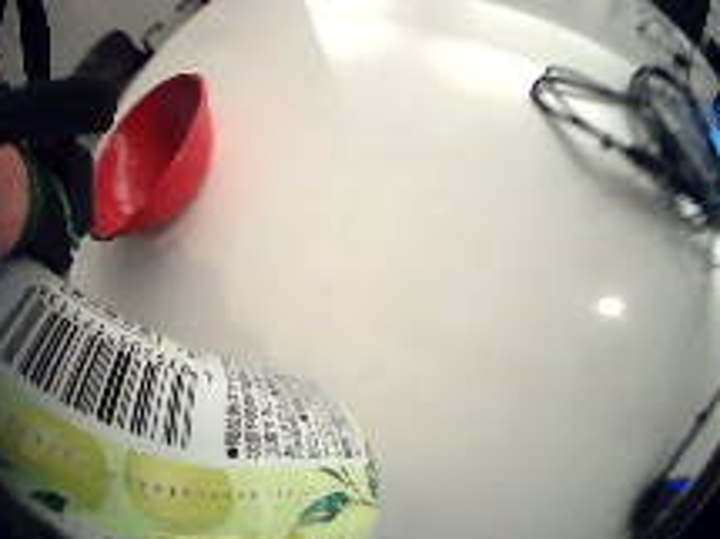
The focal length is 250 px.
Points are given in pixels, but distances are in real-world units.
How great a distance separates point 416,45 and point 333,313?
0.756 ft

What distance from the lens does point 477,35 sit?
16.2 centimetres

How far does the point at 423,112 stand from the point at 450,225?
85mm

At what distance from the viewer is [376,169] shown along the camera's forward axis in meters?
0.144

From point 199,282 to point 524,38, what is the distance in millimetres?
360

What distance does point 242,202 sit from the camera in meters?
0.152

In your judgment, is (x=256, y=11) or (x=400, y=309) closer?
(x=400, y=309)

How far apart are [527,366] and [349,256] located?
0.110 m

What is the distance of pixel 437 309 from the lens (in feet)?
0.409

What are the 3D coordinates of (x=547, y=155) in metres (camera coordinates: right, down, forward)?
(0.125, -0.069, 0.132)

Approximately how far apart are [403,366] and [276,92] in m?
0.220

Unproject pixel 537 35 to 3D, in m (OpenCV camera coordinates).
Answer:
(0.196, -0.231, 0.155)

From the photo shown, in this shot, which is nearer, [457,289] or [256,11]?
[457,289]

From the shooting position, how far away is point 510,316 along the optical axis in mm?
119

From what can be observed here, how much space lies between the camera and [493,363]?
11.6 cm

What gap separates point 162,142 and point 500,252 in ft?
0.955

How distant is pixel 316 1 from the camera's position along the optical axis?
206 mm

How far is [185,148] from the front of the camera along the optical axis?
4.64 inches

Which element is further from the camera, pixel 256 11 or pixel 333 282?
pixel 256 11

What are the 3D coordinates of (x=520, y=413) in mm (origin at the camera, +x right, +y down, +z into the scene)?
(81, 76, 108)

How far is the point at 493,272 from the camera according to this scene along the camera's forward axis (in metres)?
0.124
